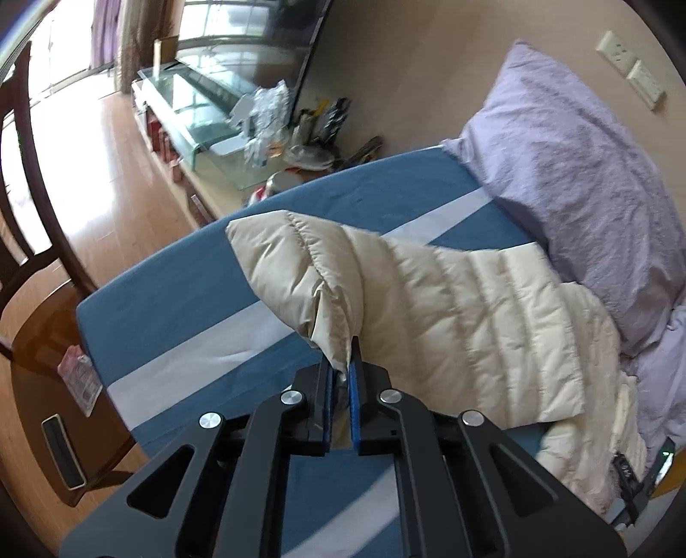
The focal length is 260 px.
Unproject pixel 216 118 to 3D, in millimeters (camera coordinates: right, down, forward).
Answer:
(-414, -531, 679)

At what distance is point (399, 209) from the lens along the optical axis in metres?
0.262

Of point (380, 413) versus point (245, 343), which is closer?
point (380, 413)

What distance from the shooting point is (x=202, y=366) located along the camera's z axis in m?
0.137

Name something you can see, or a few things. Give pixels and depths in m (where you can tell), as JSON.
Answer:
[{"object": "dark chair", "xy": [37, 180]}, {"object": "blue bed", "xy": [180, 292], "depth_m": 0.154}]

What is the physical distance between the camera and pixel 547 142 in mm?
299

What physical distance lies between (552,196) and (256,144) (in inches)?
24.54

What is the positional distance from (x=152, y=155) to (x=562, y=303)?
149.1 cm

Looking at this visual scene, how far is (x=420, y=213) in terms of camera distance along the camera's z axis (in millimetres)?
272

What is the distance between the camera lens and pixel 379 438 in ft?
0.204

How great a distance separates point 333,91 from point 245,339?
2.577 feet

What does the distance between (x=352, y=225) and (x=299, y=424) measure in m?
0.184

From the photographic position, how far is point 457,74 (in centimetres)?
43.8

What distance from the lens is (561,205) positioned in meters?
0.306

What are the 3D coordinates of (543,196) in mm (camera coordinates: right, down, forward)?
(322, -133, 318)

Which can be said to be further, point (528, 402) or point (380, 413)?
point (528, 402)

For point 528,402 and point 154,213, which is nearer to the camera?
point 528,402

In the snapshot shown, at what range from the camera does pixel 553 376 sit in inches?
6.26
